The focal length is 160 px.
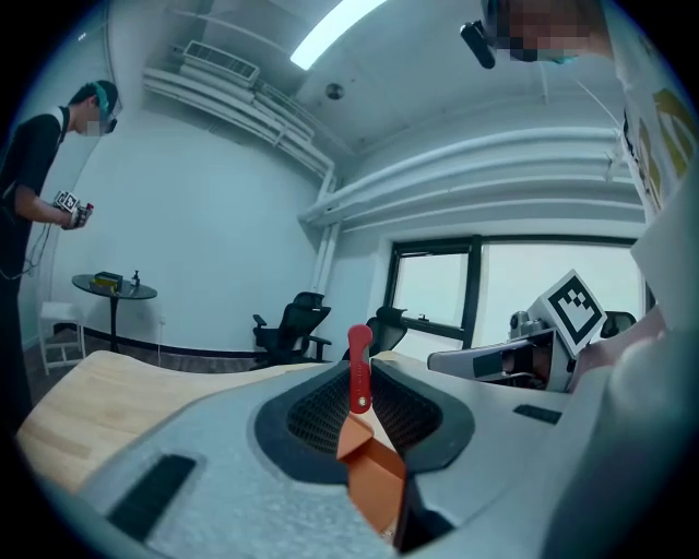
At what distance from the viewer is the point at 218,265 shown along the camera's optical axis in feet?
4.945

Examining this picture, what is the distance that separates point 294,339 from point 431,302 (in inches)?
54.81

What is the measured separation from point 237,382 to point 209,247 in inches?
67.48

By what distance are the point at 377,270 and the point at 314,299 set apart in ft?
2.388

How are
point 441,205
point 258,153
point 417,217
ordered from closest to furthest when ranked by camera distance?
point 441,205 < point 417,217 < point 258,153

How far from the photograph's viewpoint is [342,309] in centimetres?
192.8

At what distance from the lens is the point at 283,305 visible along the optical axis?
2.071m

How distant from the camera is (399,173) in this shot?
108.5 cm

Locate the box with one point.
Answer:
(376, 485)

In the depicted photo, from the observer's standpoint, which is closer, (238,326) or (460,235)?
(460,235)

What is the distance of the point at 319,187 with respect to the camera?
237.3cm

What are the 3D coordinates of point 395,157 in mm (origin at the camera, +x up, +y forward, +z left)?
(1529, 1757, -528)

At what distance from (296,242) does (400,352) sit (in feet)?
6.192

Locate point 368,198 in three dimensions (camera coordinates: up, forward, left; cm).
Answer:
(79.8, 151.0, -14.7)

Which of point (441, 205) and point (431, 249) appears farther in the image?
point (431, 249)

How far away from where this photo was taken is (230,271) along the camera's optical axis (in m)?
1.607

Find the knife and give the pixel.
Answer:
(357, 359)

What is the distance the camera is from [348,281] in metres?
1.955

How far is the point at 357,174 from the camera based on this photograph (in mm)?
2203
